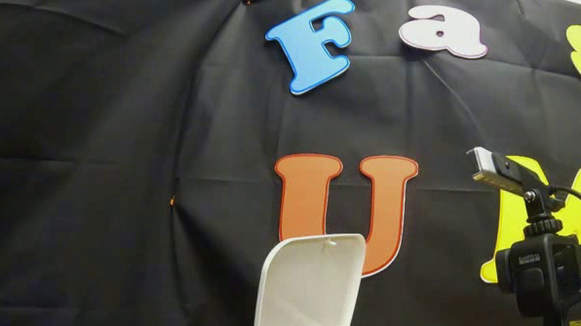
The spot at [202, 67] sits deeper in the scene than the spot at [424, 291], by 353 mm.
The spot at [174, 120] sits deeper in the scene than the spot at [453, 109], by 175 mm.
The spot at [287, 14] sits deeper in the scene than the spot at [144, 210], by 198 mm.
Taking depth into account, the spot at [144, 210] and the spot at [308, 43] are 648 mm apart.
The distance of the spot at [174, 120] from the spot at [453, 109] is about 699 mm.
